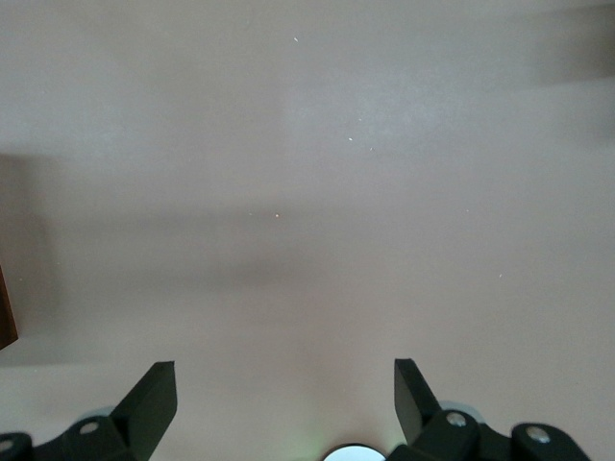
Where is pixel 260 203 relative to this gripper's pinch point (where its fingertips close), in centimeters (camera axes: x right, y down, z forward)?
(-7.1, -10.8, 45.8)

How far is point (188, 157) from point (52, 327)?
1.390 ft

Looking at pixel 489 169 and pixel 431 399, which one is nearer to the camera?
pixel 431 399

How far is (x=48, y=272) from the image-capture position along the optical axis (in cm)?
66.9

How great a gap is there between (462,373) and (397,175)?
1.238 feet

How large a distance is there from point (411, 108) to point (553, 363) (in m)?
0.513

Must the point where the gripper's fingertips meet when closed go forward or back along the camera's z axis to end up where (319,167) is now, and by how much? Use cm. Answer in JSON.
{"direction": "forward", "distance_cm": 44.0}

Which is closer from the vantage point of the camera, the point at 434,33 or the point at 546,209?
the point at 434,33

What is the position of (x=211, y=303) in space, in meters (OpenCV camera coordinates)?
(-0.175, 0.127, 0.664)

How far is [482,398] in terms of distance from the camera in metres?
0.675

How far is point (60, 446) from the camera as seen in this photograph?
0.327 ft

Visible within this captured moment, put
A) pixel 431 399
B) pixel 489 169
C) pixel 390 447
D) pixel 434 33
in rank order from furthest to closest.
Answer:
pixel 390 447 → pixel 489 169 → pixel 434 33 → pixel 431 399

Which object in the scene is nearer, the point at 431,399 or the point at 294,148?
the point at 431,399

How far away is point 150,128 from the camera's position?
60.5 cm

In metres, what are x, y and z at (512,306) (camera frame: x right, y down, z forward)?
(0.348, 0.129, 0.635)

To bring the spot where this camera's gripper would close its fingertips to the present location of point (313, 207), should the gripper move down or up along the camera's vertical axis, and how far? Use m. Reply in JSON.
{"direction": "up", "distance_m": 0.100}

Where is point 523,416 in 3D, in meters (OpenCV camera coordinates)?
(0.393, 0.340, 0.678)

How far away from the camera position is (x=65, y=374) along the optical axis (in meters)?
0.713

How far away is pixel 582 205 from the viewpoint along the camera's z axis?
1.941 ft

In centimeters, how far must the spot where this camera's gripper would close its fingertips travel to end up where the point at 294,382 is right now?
57.0

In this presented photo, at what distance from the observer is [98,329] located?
2.259 ft

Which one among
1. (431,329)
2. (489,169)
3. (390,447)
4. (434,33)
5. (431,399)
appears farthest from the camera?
(390,447)

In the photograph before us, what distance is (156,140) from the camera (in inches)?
23.97

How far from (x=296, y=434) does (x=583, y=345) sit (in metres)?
0.544

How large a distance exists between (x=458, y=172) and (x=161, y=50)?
50.7 centimetres

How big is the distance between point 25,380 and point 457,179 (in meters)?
0.888

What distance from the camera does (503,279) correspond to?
0.625 meters
